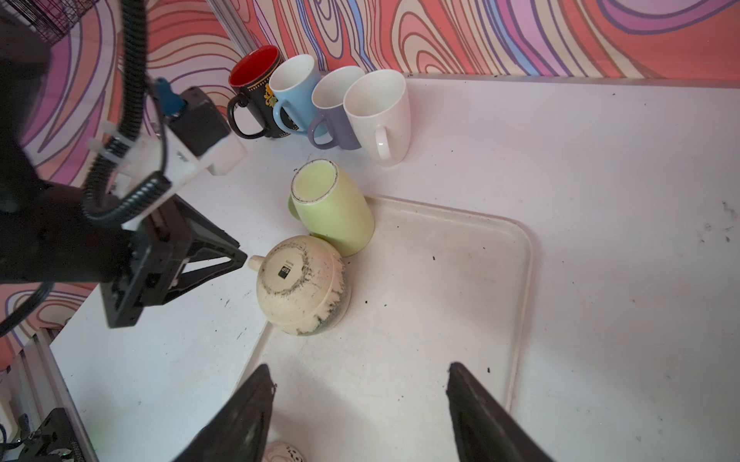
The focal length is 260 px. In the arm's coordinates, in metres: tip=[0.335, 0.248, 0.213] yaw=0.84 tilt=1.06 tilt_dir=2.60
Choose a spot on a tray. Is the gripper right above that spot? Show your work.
Tray: pixel (523, 255)
Where the gripper would land: (417, 392)
Gap right in the picture ≈ 0.128 m
Gap up in the picture ≈ 0.115 m
Picture right, in the arm's axes = (cos(yaw), sin(yaw)) = (cos(0.84), sin(0.84)) = (0.667, 0.745)
Picture up, in the arm's axes = (-sin(yaw), cos(yaw)) = (-0.745, 0.667)
Move = gap right × picture right + gap up × picture up = 0.128 × (0.667, 0.745) + 0.115 × (-0.745, 0.667) = (0.000, 0.172) m
Target = tip + move = (0.335, 0.248) + (0.000, 0.172) = (0.335, 0.420) m
Distance to move = √(0.000² + 0.172²) = 0.172 m
Lined up (within 0.02 m)? 0.172 ≥ 0.02, so no
